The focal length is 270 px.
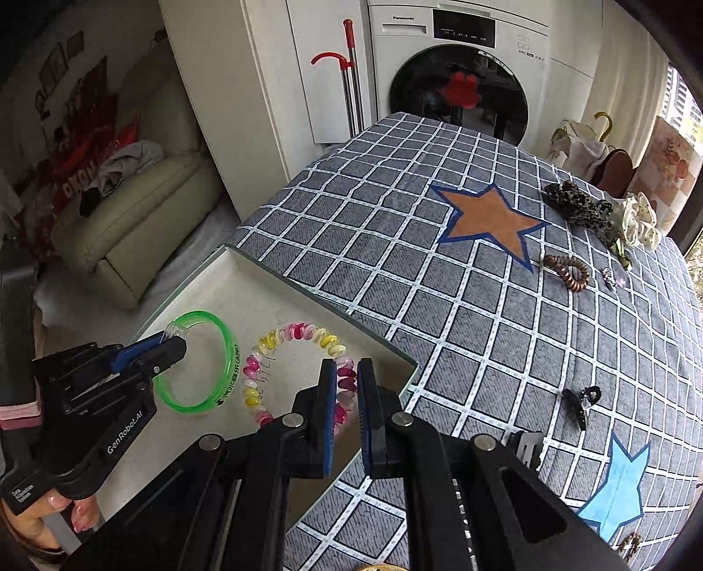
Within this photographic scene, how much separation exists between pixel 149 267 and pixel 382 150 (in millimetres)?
915

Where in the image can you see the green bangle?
(229, 347)

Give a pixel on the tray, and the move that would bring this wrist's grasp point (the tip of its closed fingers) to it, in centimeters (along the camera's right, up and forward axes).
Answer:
(246, 290), offset (-9.4, 4.6, 11.8)

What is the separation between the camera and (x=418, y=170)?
333 mm

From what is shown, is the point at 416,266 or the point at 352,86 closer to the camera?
the point at 416,266

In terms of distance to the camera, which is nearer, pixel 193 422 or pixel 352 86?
pixel 193 422

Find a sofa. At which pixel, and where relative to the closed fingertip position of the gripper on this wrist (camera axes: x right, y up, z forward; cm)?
[132, 220], offset (-67.3, 29.0, 50.6)

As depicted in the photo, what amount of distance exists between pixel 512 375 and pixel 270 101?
2.598 ft

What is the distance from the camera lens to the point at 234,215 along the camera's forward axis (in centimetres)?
119.7

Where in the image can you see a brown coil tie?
(567, 270)

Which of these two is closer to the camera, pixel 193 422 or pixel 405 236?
pixel 193 422

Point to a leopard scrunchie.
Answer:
(571, 202)

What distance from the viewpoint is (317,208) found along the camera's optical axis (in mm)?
309

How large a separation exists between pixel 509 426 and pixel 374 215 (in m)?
0.25

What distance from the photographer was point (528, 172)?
0.33 meters

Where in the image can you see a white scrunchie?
[639, 220]

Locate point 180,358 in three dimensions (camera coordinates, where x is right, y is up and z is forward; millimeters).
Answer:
(-123, -44, 174)

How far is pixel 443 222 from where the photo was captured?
0.27 m

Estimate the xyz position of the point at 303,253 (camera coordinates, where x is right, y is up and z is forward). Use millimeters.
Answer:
(-42, 47, 271)

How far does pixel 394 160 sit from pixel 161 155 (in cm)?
93.0

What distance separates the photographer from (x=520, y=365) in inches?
7.04

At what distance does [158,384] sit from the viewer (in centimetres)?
16.7

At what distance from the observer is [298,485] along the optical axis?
150mm
